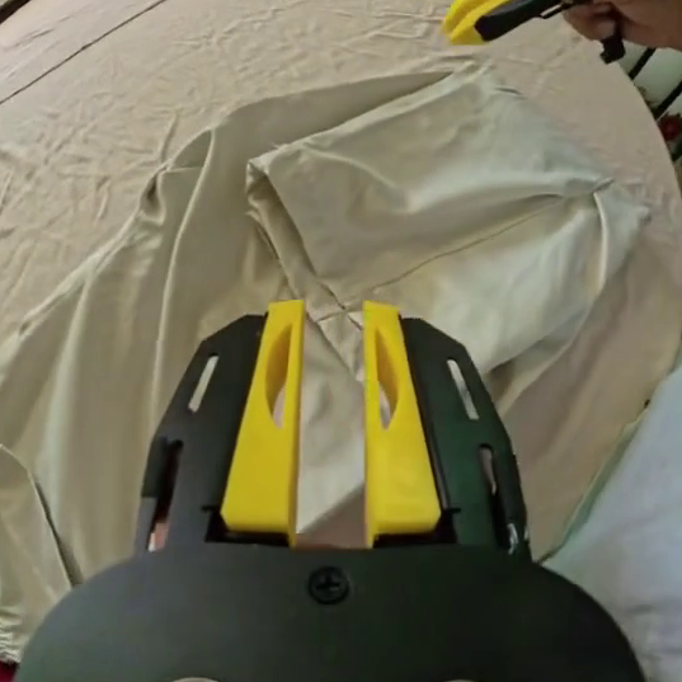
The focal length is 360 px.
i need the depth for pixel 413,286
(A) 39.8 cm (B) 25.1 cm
B
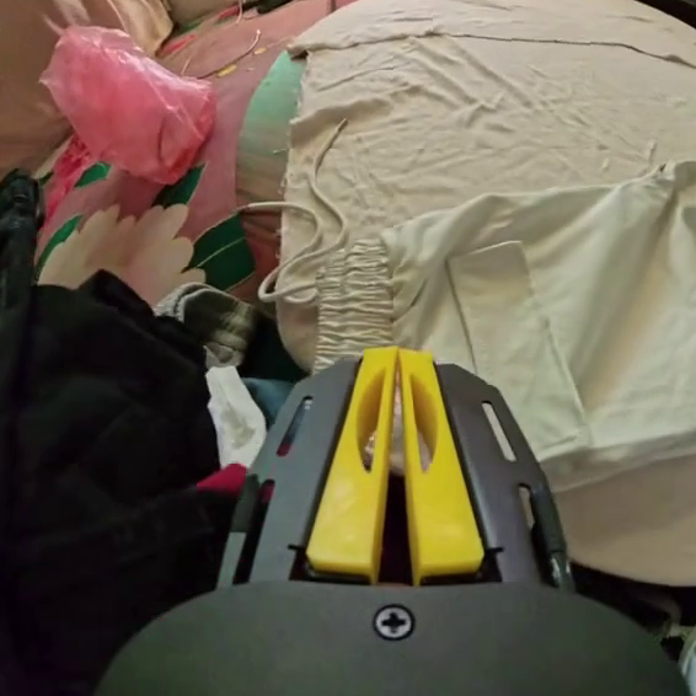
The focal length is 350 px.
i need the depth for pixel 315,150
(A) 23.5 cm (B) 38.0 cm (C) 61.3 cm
B
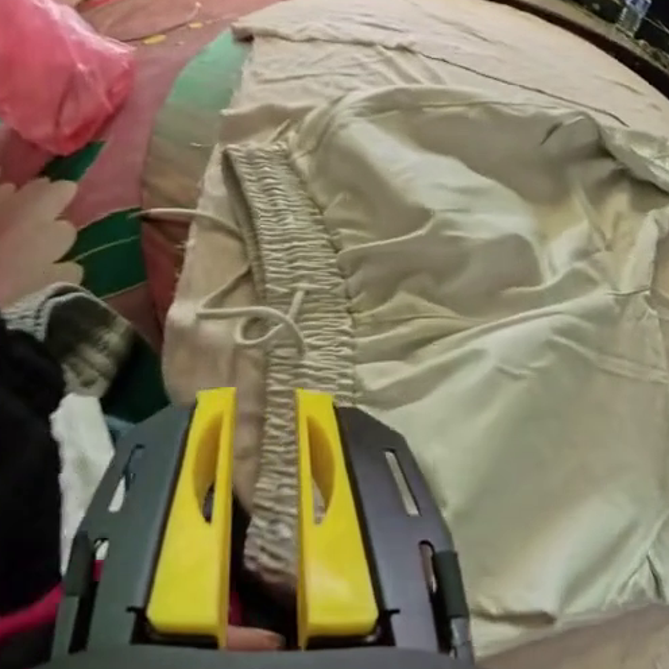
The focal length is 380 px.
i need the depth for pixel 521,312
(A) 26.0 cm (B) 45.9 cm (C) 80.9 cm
A
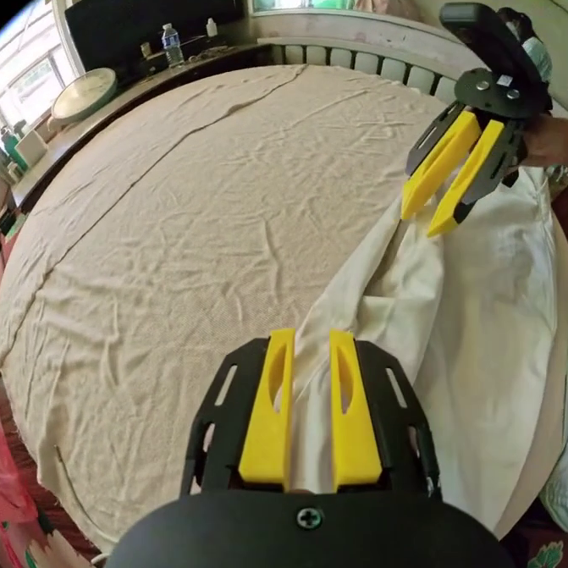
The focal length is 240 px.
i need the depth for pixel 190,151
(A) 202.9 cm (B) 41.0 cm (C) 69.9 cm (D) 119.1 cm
B
